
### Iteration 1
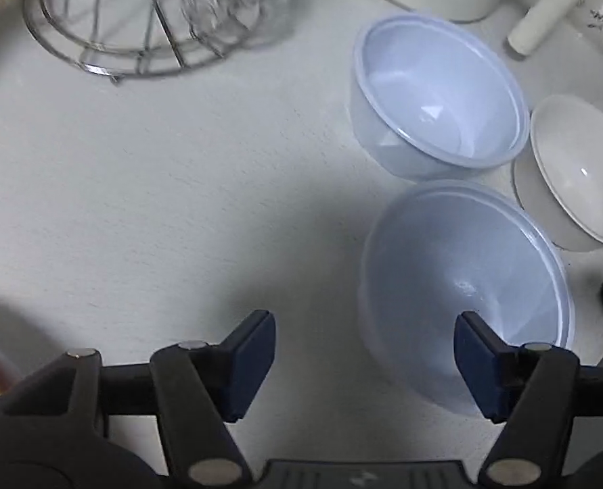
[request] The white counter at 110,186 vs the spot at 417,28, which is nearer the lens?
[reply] The white counter at 110,186
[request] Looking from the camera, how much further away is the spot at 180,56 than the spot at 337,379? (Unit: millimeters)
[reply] About 41 mm
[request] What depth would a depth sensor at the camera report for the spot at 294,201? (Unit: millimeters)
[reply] About 273 mm

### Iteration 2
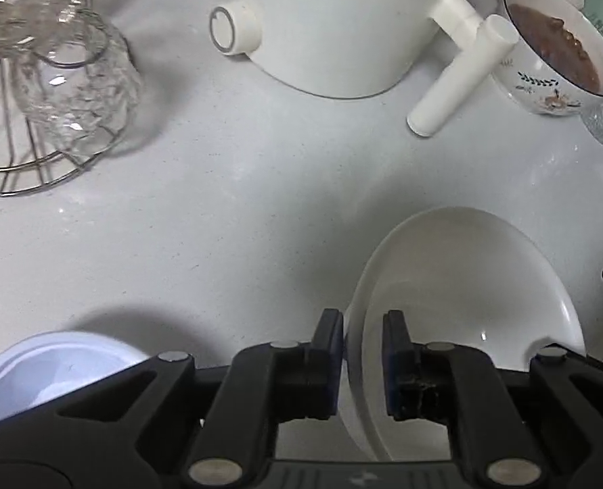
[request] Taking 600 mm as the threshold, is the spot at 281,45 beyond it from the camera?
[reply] No
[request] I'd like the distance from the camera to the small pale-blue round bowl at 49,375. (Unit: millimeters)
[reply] About 224 mm
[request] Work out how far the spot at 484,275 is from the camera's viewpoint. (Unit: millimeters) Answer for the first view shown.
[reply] About 266 mm
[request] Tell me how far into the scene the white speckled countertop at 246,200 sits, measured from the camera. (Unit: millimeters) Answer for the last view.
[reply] About 323 mm
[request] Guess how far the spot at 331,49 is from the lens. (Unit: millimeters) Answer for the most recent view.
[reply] About 327 mm
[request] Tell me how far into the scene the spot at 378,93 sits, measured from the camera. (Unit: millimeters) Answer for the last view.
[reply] About 397 mm
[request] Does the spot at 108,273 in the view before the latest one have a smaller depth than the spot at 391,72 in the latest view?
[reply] Yes
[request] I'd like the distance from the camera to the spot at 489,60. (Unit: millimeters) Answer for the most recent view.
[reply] About 288 mm
